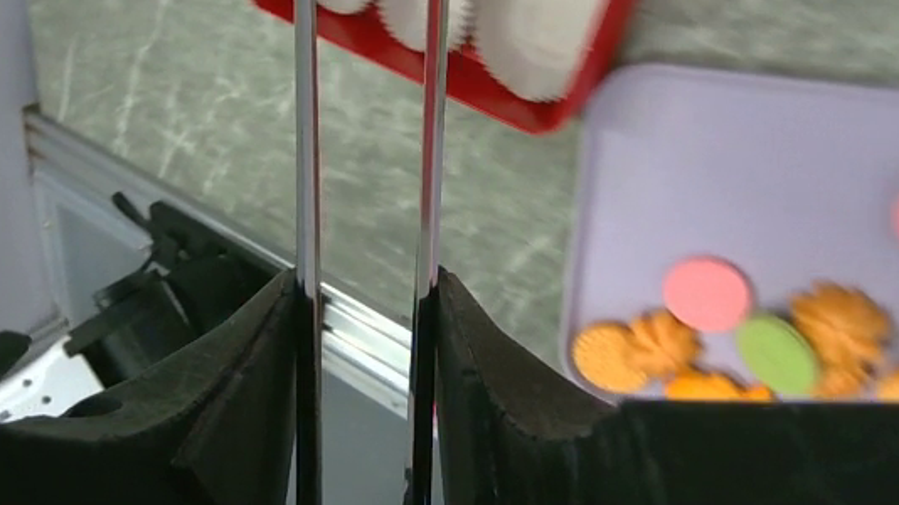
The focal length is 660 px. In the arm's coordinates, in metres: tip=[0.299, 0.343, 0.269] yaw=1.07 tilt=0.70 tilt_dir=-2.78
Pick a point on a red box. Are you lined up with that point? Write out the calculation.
Red box: at (357, 32)
Spot straight below the gripper: (645, 63)
Error right in the picture ≈ -0.152 m
Error up in the picture ≈ 0.006 m
Picture right, in the arm's axes = (cos(yaw), sin(yaw)) = (cos(1.07), sin(1.07)) = (0.480, 0.877)
Picture up, in the arm's axes = (-sin(yaw), cos(yaw)) = (-0.877, 0.480)
Move = error right × picture right + error up × picture up = -0.152 × (0.480, 0.877) + 0.006 × (-0.877, 0.480) = (-0.078, -0.130) m
Goal = tip + move = (0.299, 0.343) + (-0.078, -0.130) = (0.221, 0.213) m
Distance to move = √((-0.078)² + (-0.130)²) = 0.152 m
Lined up (within 0.02 m)? 0.152 ≥ 0.02, so no
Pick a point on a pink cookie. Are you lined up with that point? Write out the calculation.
Pink cookie: at (706, 290)
Spot straight below the gripper: (645, 63)
Error right in the picture ≈ 0.051 m
Error up in the picture ≈ -0.119 m
Picture right, in the arm's axes = (cos(yaw), sin(yaw)) = (cos(1.07), sin(1.07)) = (0.480, 0.877)
Picture up, in the arm's axes = (-sin(yaw), cos(yaw)) = (-0.877, 0.480)
Move = error right × picture right + error up × picture up = 0.051 × (0.480, 0.877) + (-0.119) × (-0.877, 0.480) = (0.129, -0.012) m
Goal = tip + move = (0.299, 0.343) + (0.129, -0.012) = (0.428, 0.331) m
Distance to move = √(0.129² + (-0.012)²) = 0.130 m
Lined up (within 0.02 m)? 0.130 ≥ 0.02, so no
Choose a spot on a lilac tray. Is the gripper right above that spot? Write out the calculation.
Lilac tray: at (773, 175)
Spot straight below the gripper: (645, 63)
Error right in the picture ≈ 0.069 m
Error up in the picture ≈ -0.049 m
Picture right, in the arm's axes = (cos(yaw), sin(yaw)) = (cos(1.07), sin(1.07)) = (0.480, 0.877)
Picture up, in the arm's axes = (-sin(yaw), cos(yaw)) = (-0.877, 0.480)
Move = error right × picture right + error up × picture up = 0.069 × (0.480, 0.877) + (-0.049) × (-0.877, 0.480) = (0.076, 0.037) m
Goal = tip + move = (0.299, 0.343) + (0.076, 0.037) = (0.375, 0.380) m
Distance to move = √(0.076² + 0.037²) = 0.085 m
Lined up (within 0.02 m)? 0.085 ≥ 0.02, so no
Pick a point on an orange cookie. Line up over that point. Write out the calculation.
Orange cookie: at (601, 347)
Spot straight below the gripper: (645, 63)
Error right in the picture ≈ 0.002 m
Error up in the picture ≈ -0.174 m
Picture right, in the arm's axes = (cos(yaw), sin(yaw)) = (cos(1.07), sin(1.07)) = (0.480, 0.877)
Picture up, in the arm's axes = (-sin(yaw), cos(yaw)) = (-0.877, 0.480)
Move = error right × picture right + error up × picture up = 0.002 × (0.480, 0.877) + (-0.174) × (-0.877, 0.480) = (0.154, -0.082) m
Goal = tip + move = (0.299, 0.343) + (0.154, -0.082) = (0.453, 0.261) m
Distance to move = √(0.154² + (-0.082)²) = 0.174 m
Lined up already (within 0.02 m)? 0.174 ≥ 0.02, so no
